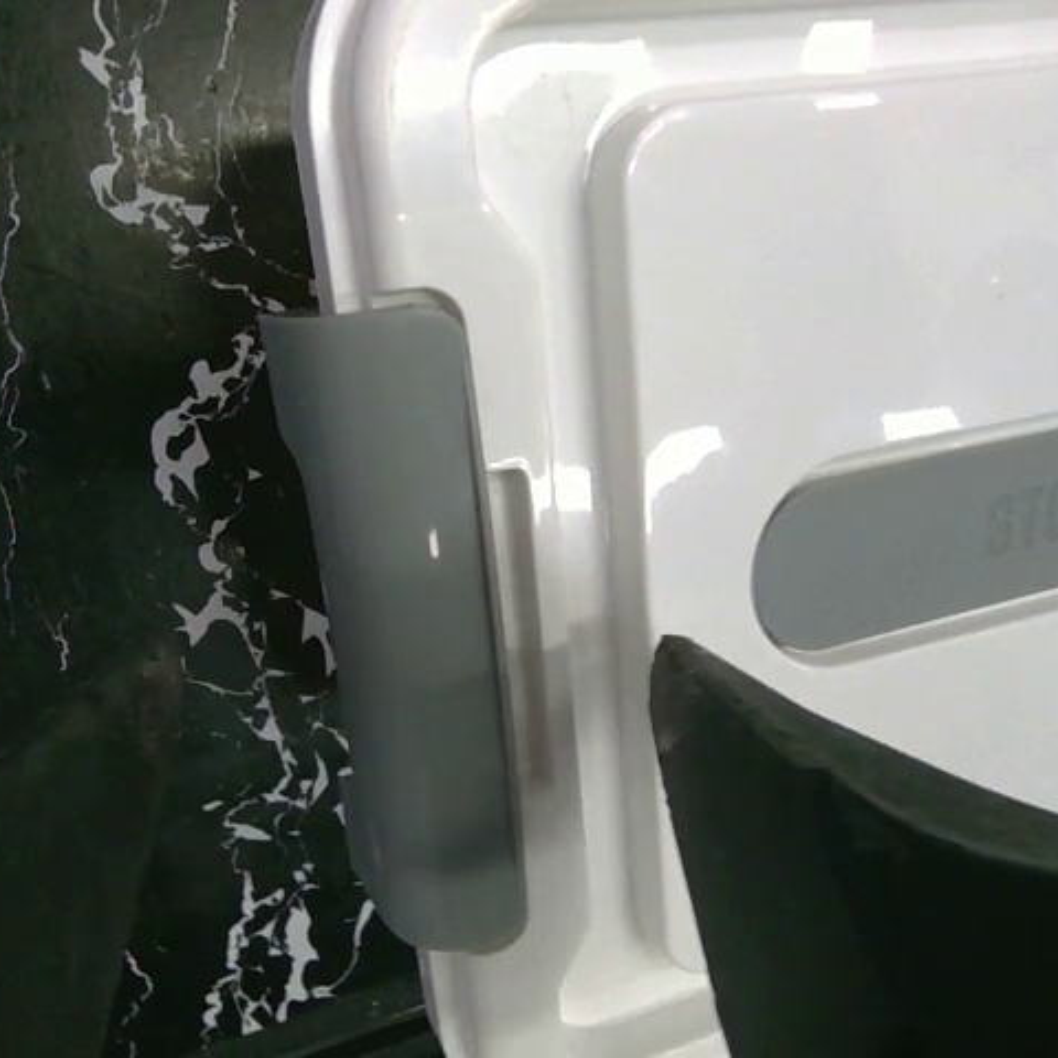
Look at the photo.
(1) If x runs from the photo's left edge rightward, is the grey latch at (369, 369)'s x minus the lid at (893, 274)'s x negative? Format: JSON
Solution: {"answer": "yes"}
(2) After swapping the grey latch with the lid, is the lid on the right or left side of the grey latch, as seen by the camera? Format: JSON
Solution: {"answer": "left"}
